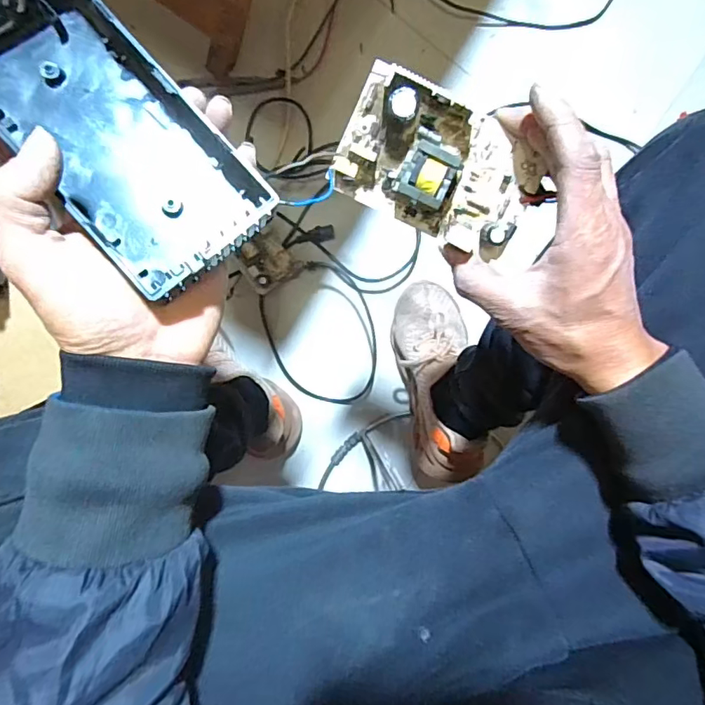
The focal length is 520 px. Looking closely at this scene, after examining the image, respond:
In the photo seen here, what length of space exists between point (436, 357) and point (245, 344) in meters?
0.284

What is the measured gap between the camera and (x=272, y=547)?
1.126ft

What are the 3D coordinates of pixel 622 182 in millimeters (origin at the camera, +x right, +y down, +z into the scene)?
(204, -129, 377)

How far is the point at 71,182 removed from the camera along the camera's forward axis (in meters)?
0.270

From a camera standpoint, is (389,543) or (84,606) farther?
(389,543)

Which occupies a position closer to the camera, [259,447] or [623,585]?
[623,585]

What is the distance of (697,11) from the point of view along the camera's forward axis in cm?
78.0

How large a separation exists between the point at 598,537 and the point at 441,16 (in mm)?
732

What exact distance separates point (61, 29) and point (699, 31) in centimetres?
94.0

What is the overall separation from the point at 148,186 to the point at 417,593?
0.984 ft

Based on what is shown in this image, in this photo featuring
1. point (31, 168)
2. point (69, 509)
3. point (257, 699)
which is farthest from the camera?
point (257, 699)

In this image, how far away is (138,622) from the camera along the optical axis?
25.0 cm

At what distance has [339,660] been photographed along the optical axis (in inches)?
13.28

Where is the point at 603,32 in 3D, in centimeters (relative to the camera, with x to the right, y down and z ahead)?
(39.6, -50.4, 77.3)

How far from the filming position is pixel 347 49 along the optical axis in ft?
2.391

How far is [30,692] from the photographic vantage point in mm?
231

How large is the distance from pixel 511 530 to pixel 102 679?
0.816ft

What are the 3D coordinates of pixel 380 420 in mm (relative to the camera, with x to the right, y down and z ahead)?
(44, 104, 809)

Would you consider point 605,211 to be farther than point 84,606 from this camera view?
Yes

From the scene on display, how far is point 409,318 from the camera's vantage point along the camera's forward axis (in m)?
0.748

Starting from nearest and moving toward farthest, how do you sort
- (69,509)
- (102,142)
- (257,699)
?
(69,509) → (102,142) → (257,699)

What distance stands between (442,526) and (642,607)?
0.438 ft

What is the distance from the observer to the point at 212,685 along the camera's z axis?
32.6 centimetres
